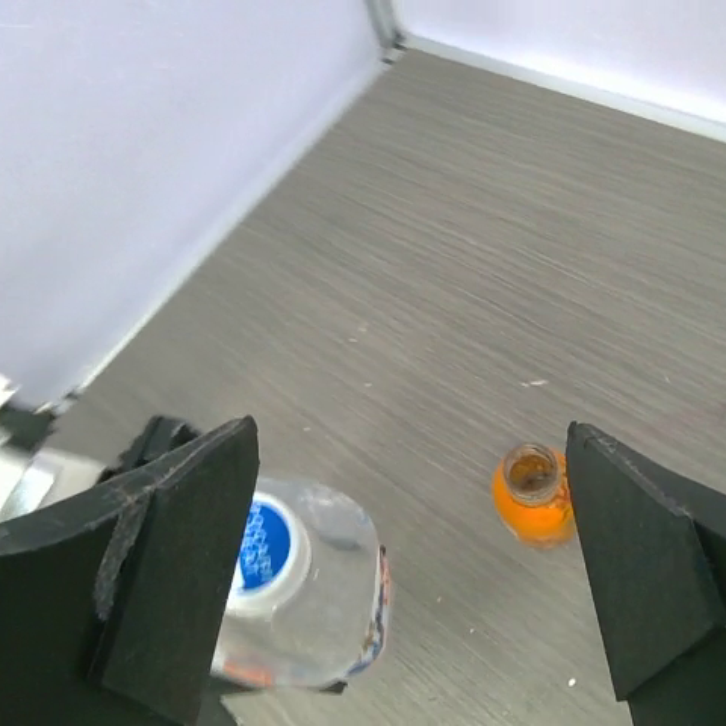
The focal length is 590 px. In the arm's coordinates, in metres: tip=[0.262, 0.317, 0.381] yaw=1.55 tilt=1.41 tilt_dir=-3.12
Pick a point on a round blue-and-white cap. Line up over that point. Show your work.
Round blue-and-white cap: at (257, 546)
Spot straight below the gripper: (537, 617)
Error right in the image: about -0.058 m
Error up in the image: about -0.017 m (measured parallel to the ground, though from here the point appears above the landing spot)
Image right, in the arm's axes = (cos(yaw), sin(yaw)) = (cos(1.55), sin(1.55)) = (0.021, 1.000)
Image up, in the arm's axes = (-sin(yaw), cos(yaw)) = (-1.000, 0.021)
Move = error right * image right + error up * image up = -0.058 * (0.021, 1.000) + (-0.017) * (-1.000, 0.021) = (0.016, -0.058) m
Goal = tip + move = (0.262, 0.317) + (0.016, -0.058) = (0.278, 0.259) m
Length of the move = sqrt(0.016^2 + (-0.058)^2) = 0.060 m
Lined up before moving (within 0.02 m)? 0.060 >= 0.02, so no
